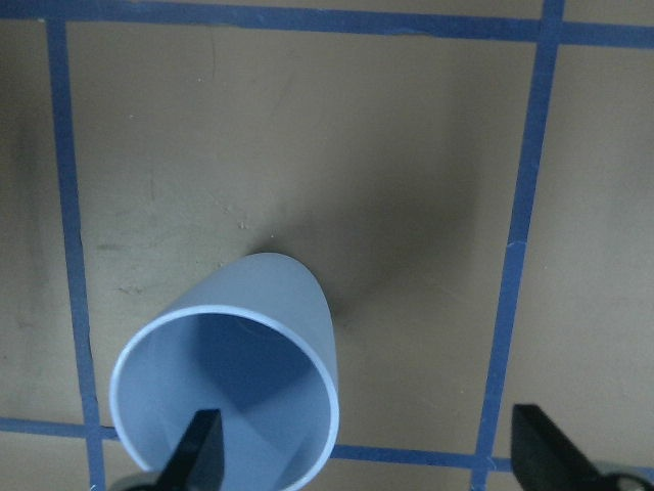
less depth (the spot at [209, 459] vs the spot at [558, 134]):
The spot at [209, 459].
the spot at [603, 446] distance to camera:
27.4 cm.
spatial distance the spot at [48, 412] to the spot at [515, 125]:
31.1 cm.
